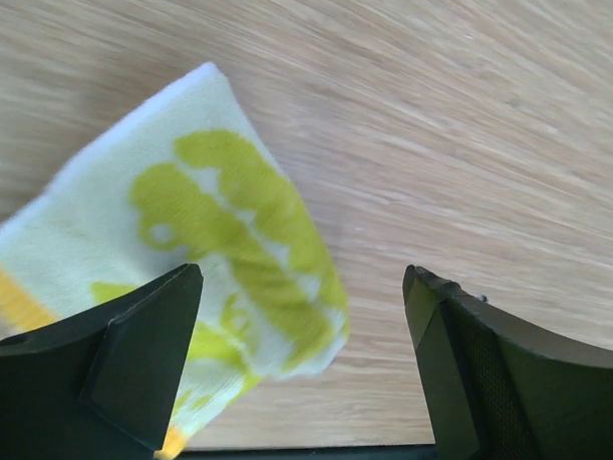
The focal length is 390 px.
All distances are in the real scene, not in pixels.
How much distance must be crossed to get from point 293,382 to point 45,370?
0.612ft

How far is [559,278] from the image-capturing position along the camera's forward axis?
29.4 centimetres

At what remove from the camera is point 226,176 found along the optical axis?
5.63 inches

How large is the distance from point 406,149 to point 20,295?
197mm

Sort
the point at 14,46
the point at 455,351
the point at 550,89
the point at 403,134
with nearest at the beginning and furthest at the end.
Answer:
the point at 455,351, the point at 14,46, the point at 403,134, the point at 550,89

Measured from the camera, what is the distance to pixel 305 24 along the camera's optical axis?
0.18 m

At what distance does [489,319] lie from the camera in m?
0.10

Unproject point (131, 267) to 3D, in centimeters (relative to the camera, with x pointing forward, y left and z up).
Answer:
(14.7, 6.5, -1.4)

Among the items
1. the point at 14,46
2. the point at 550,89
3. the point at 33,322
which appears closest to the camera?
the point at 14,46

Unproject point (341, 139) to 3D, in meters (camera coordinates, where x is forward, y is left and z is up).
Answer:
(0.202, -0.018, 0.047)

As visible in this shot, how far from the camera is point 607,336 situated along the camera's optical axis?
338 millimetres

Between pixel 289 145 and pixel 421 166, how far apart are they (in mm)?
80

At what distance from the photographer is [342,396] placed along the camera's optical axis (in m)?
0.25

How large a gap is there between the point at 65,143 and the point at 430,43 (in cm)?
18.2

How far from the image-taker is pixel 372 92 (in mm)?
201

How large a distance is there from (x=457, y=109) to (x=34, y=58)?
0.20 metres

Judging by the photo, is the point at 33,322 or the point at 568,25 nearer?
the point at 33,322

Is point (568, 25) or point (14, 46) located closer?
point (14, 46)

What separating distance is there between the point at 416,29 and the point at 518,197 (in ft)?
0.42

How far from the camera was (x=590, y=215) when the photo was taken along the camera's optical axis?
28.7 centimetres

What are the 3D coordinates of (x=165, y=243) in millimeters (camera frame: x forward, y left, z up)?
(143, 51, -5)

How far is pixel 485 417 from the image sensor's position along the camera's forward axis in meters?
0.09

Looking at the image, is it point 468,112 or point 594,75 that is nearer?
point 468,112
